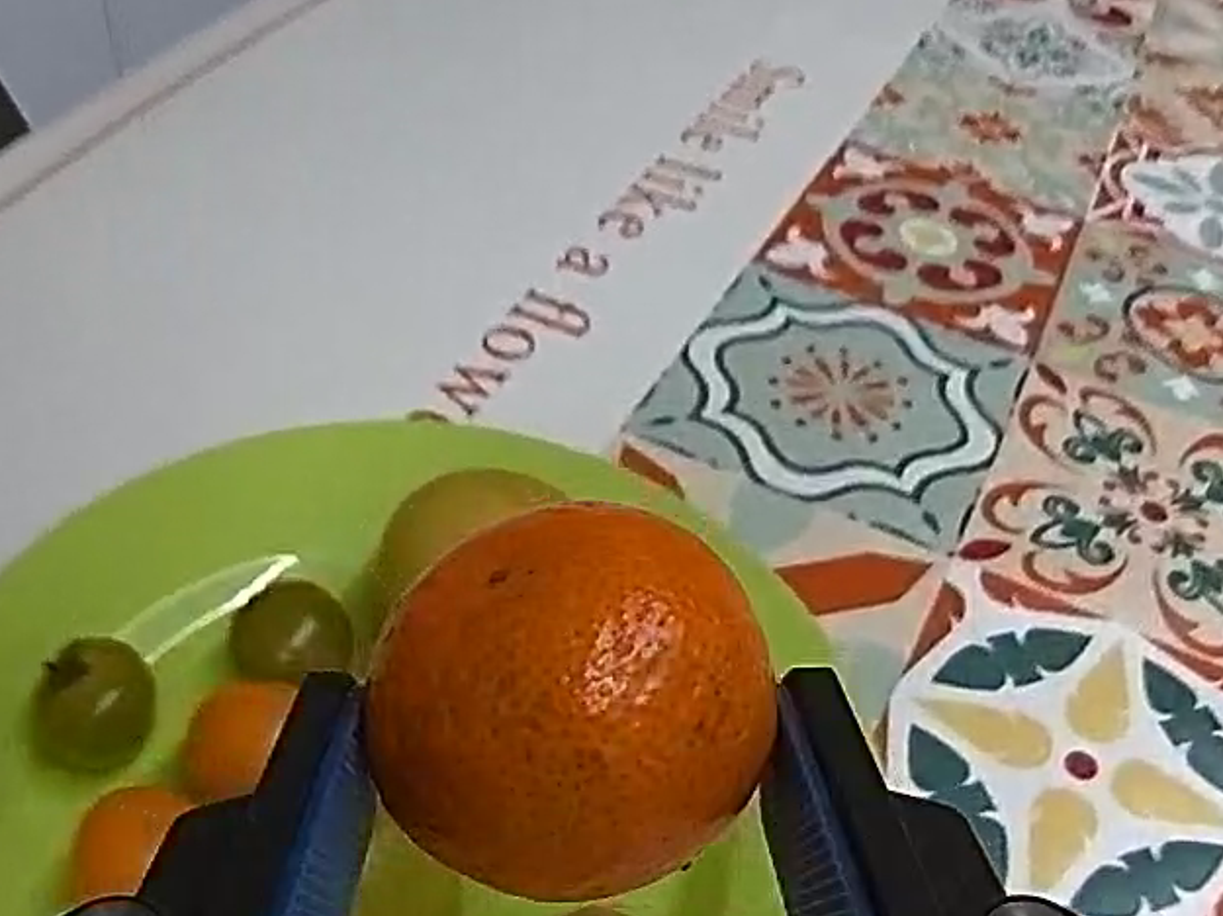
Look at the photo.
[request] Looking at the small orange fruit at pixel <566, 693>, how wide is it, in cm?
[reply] Maybe 3.9 centimeters.
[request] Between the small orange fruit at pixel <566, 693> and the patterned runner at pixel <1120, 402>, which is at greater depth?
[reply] The patterned runner sits farther back.
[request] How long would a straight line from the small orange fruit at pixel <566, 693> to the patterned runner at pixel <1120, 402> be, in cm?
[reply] approx 30.1 centimeters
